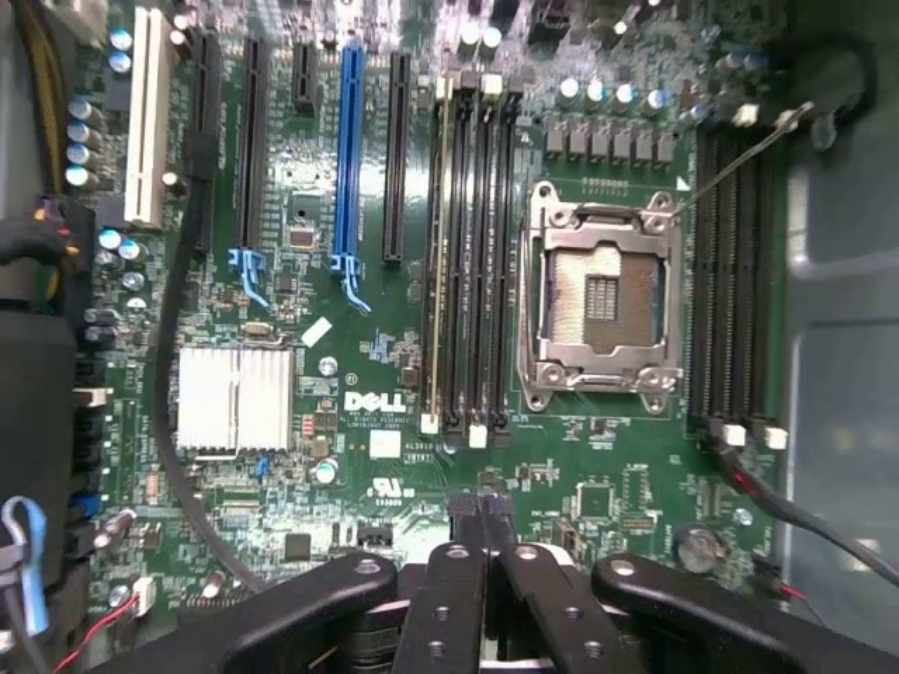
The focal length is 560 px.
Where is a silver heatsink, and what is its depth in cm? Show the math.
Pixel: (235, 392)
Edges: (179, 402), (291, 406)
Apparent span = √((291 − 179)² + (406 − 402)²) = 112 px
Actual span ≈ 4.5 cm
Depth = focal length × actual span ÷ apparent span = 560 × 4.5 ÷ 112 = 22.5 cm
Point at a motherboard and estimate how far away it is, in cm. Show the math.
Pixel: (457, 291)
Edges: (84, 316), (780, 316)
Apparent span = 780 − 84 = 696 px
Actual span ≈ 30.7 cm
Depth = focal length × actual span ÷ apparent span = 560 × 30.7 ÷ 696 = 24.7 cm
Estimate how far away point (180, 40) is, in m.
0.223
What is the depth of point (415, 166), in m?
0.245
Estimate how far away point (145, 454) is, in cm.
23.2
